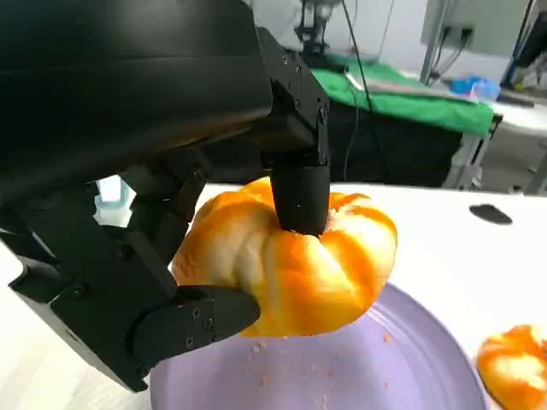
is the point at 391,154 closer than 400 millimeters to the camera Answer: No.
Estimate the distance from the camera to the point at 136,318. Use mm. Answer: 88 millimeters.
How much is the distance from the point at 500,166 to the point at 391,154 in mm? Answer: 2685 millimeters.
